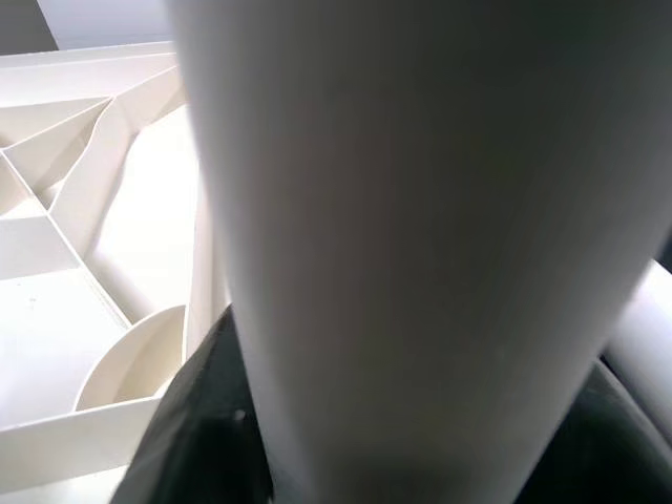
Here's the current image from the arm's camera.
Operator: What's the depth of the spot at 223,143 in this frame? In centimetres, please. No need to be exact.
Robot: 5
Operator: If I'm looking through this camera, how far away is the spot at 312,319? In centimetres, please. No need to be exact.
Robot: 5
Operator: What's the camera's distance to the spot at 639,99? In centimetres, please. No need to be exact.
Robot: 4
